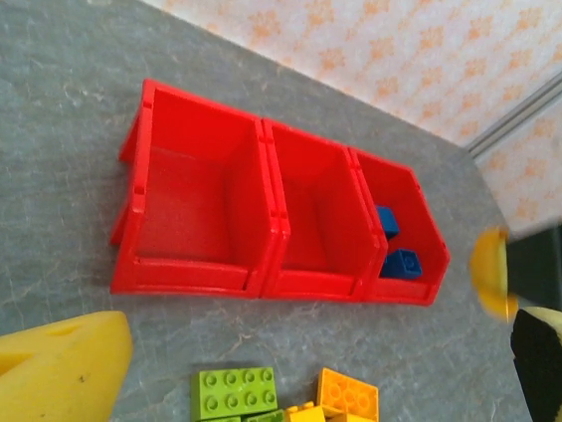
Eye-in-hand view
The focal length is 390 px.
Input: Suppose the image is rotated so its left edge becomes the top edge. Would the blue brick located at x=394, y=230 be below or above the green brick located at x=229, y=392?
Output: Below.
Input: To stack the lego located at x=345, y=394 on top of the green brick located at x=229, y=392, which way across the picture must the lego located at x=345, y=394 be moved, left or right?
Output: Left.
Input: If the blue brick located at x=394, y=230 and the lego located at x=345, y=394 were lined up directly in front of the lens without changing how far each is from it, which would stay fully visible, the blue brick located at x=394, y=230 or the lego located at x=345, y=394?
Output: The lego.
